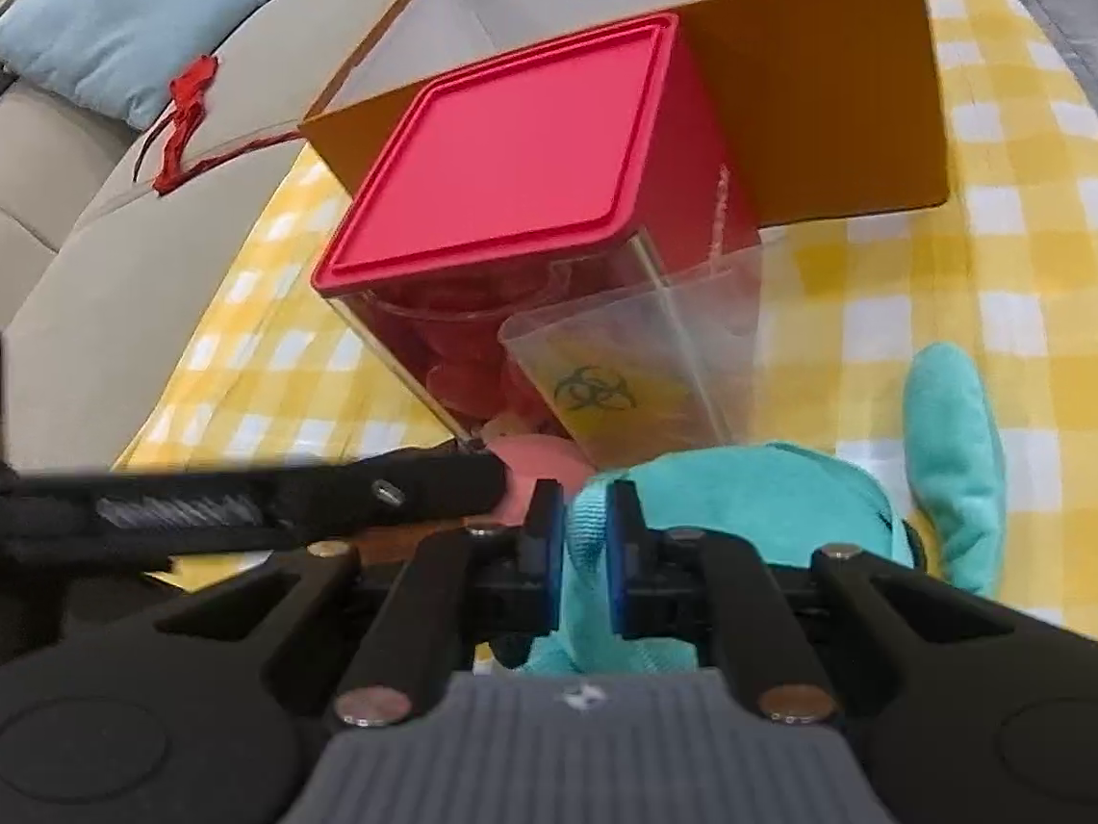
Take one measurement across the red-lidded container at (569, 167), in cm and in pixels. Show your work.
True size ≈ 15.4 cm
Opposite edges: (380, 351), (696, 70)
Size in the image = √((696 - 380)² + (351 - 70)²) = 423 px
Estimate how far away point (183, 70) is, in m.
1.08
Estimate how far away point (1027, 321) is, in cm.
24.0
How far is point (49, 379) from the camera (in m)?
0.60
